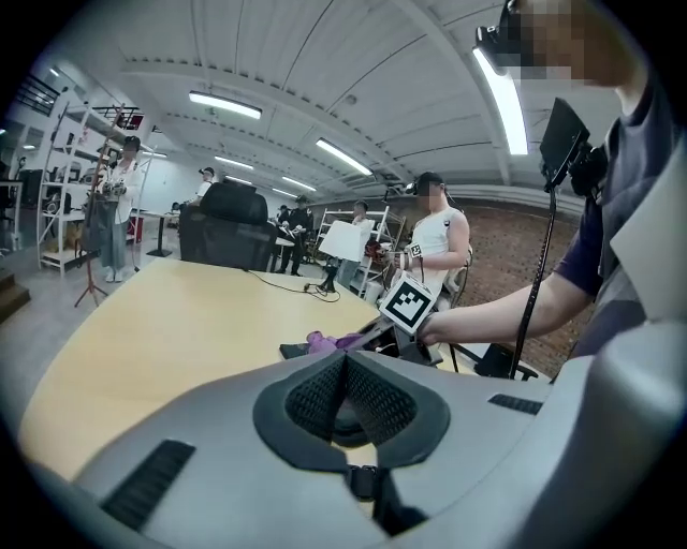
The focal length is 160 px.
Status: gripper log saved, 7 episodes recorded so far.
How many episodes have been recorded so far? 7 episodes
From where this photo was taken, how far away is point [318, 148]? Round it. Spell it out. Three hundred twelve centimetres
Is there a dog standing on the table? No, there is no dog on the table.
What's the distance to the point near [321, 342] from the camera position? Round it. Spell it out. Twenty-nine centimetres
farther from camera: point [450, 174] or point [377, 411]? Point [450, 174]
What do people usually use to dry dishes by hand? A dish towel
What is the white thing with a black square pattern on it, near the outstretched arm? It is a square visual marker, like the printed tags that cameras use for tracking.
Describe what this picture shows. A fisheye view from a gripper shows a pale wooden table in a large indoor workspace, with several people standing around and someone reaching in from the right.
